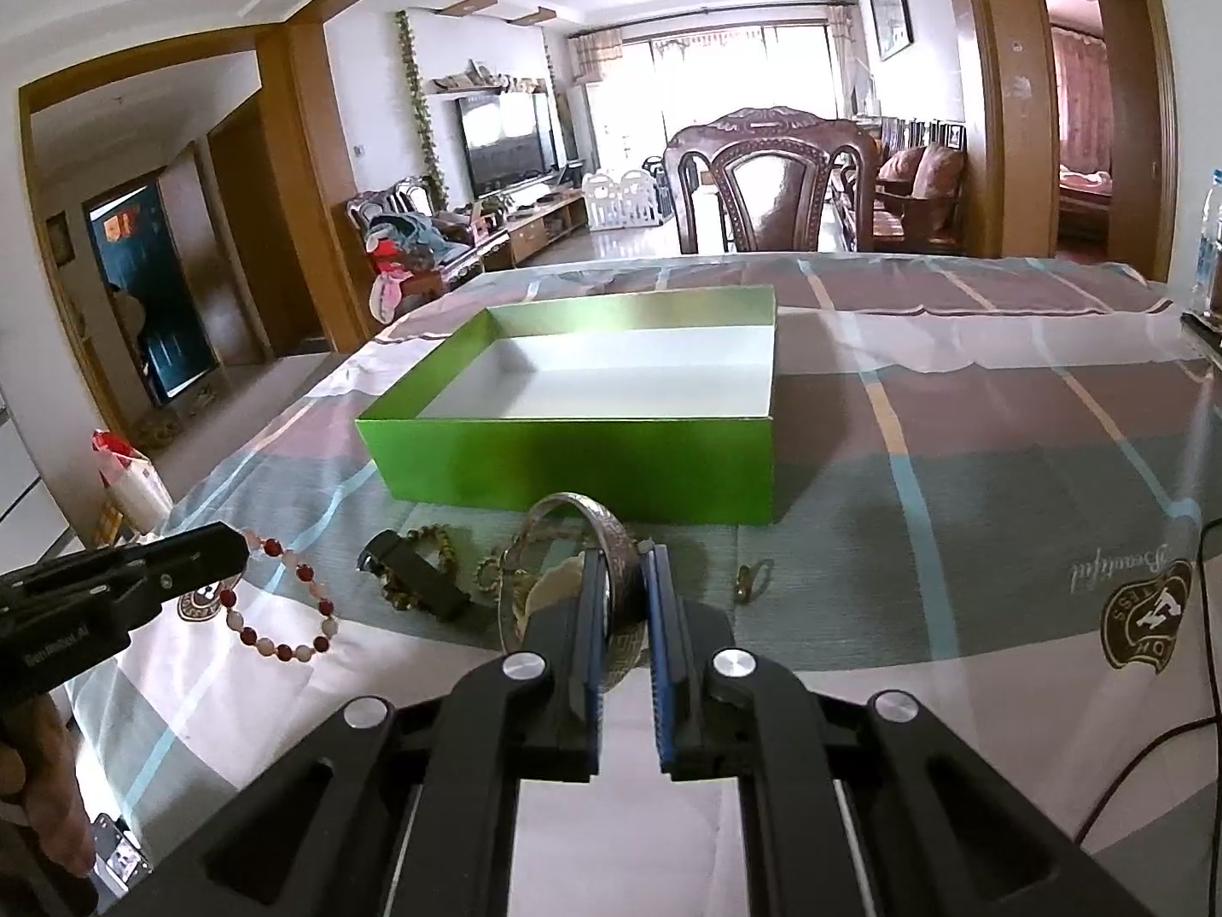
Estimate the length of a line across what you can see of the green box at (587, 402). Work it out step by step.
Actual span ≈ 30.0 cm
Edges: (376, 400), (770, 405)
Span in the image = √((770 − 376)² + (405 − 400)²) = 394 px
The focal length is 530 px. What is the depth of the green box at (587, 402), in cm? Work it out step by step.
Distance from the camera = focal length × actual span ÷ span in the image = 530 × 30.0 ÷ 394 = 40.4 cm
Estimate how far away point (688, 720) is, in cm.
6.5
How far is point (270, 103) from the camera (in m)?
2.254
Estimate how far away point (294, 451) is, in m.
0.472
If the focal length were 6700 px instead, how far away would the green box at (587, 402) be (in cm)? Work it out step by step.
Distance from the camera = focal length × actual span ÷ span in the image = 6700 × 30.0 ÷ 394 = 510.2 cm
